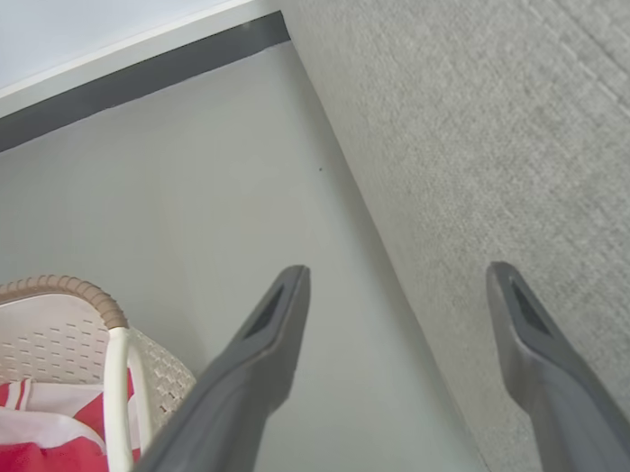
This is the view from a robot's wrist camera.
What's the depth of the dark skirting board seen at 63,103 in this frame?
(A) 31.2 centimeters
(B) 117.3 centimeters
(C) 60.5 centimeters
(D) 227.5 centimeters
C
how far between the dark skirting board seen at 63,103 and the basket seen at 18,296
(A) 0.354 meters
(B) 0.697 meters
A
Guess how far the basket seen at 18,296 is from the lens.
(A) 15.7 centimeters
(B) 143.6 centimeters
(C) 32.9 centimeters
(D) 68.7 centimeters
C
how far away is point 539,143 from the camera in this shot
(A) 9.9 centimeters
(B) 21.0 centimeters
A
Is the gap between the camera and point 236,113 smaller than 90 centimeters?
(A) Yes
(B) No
A
